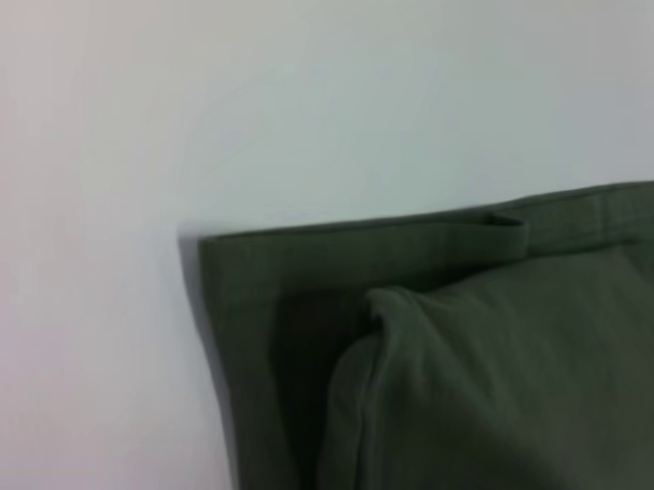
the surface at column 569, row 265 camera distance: 0.270 metres
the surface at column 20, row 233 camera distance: 0.152 metres
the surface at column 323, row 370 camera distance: 0.198 metres
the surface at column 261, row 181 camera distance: 0.197 metres
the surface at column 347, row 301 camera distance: 0.208 metres
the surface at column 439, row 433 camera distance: 0.181 metres
